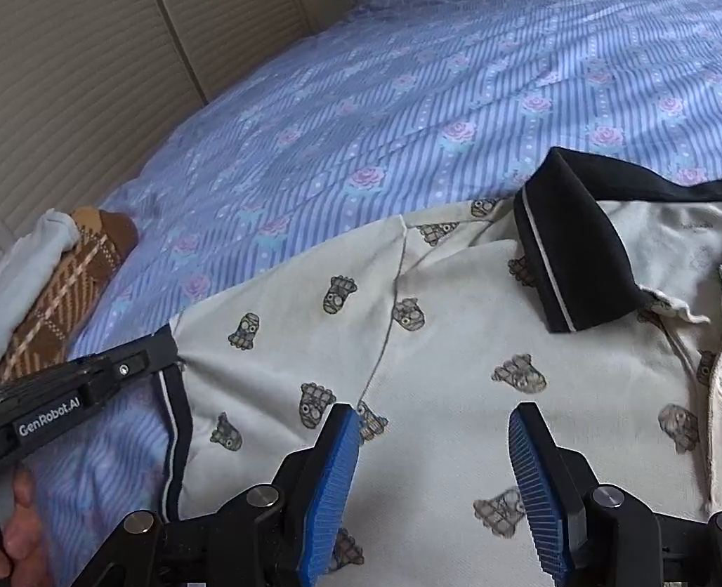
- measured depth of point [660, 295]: 14.1 cm
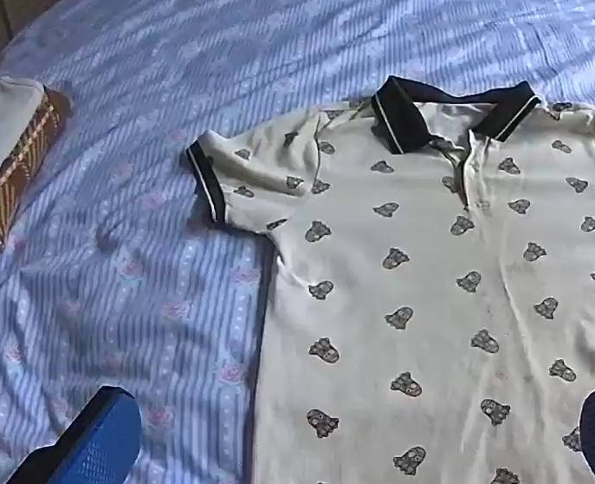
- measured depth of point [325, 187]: 48.6 cm
